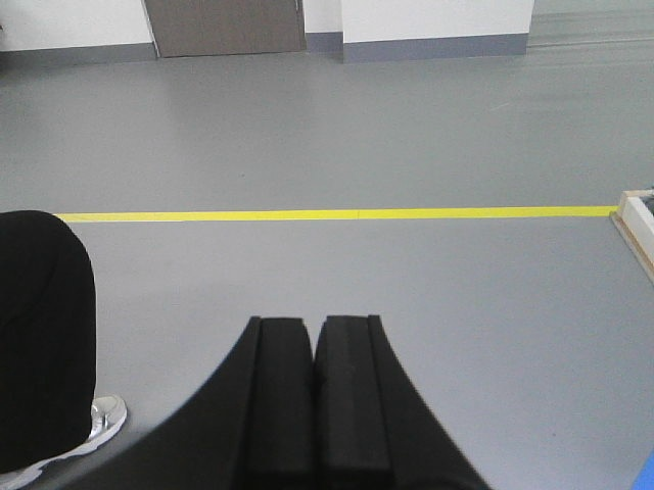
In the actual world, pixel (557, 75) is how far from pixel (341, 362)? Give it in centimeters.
265 centimeters
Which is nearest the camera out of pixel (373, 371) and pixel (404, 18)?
pixel (373, 371)
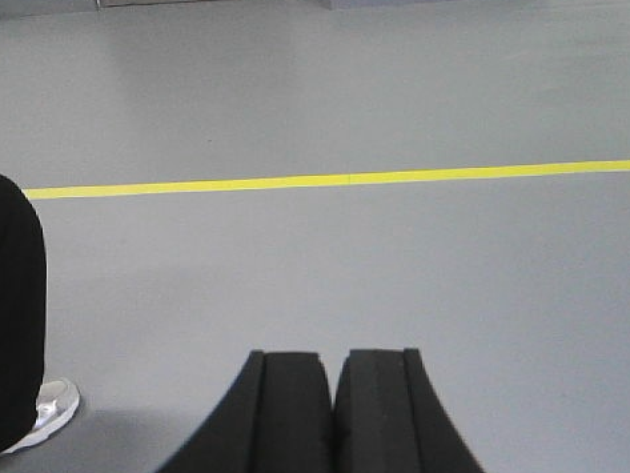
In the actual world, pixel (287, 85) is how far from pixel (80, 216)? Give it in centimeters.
90 centimeters
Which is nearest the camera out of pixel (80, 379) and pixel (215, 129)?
pixel (80, 379)
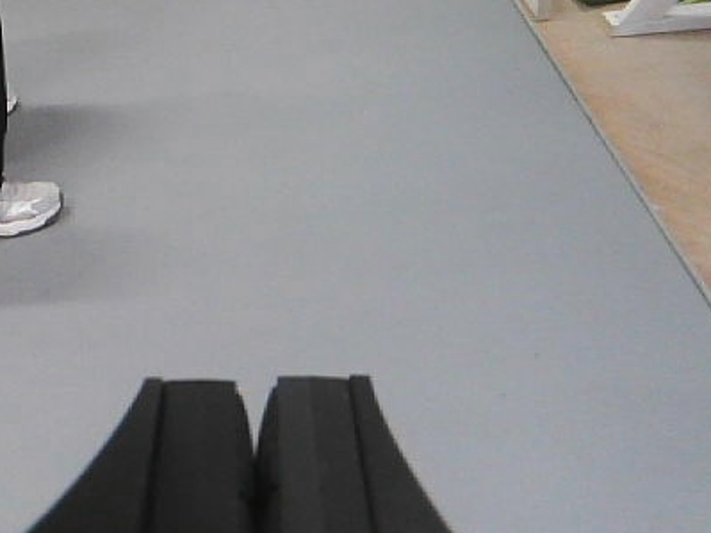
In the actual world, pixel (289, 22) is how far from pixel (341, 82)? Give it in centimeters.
38 centimeters
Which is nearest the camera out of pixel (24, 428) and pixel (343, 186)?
pixel (24, 428)
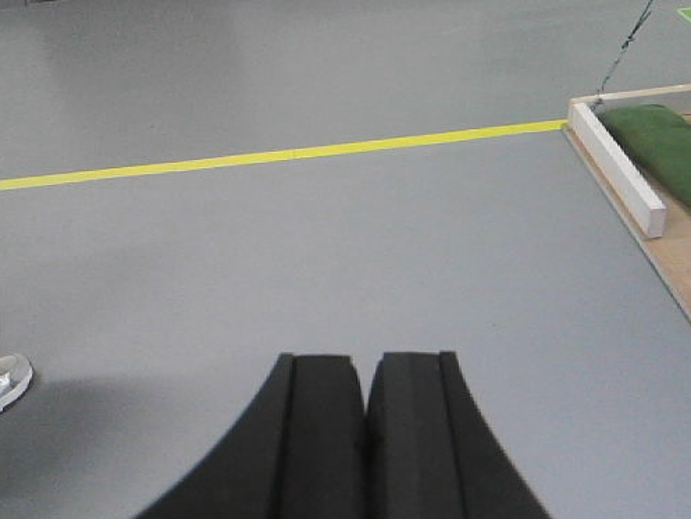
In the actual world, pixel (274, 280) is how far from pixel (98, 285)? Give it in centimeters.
40 centimeters
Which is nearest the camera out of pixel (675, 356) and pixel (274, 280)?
pixel (675, 356)
